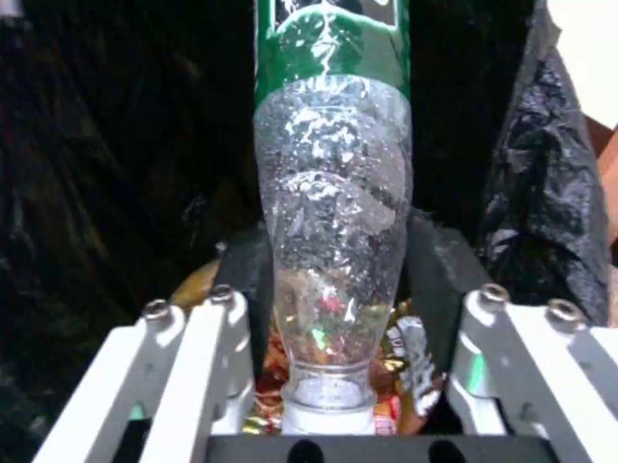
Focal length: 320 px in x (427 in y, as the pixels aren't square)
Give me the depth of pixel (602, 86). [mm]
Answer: 331 millimetres.
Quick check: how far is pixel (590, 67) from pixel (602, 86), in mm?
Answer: 20 millimetres.
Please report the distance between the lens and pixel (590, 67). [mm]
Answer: 335 millimetres.
